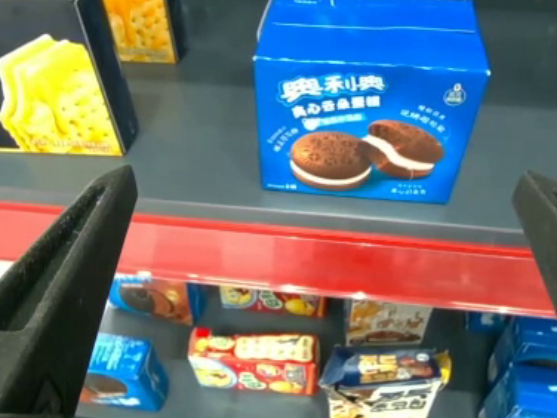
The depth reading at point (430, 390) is 17.6 inches.
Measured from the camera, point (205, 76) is 13.7 inches away.
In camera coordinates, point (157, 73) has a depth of 13.8 inches.
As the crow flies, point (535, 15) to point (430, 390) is 13.2 inches.
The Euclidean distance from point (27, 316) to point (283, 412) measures 20.7 inches.
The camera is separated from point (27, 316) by 3.3 inches.
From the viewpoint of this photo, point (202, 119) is 12.4 inches away.
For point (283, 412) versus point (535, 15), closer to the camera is point (535, 15).
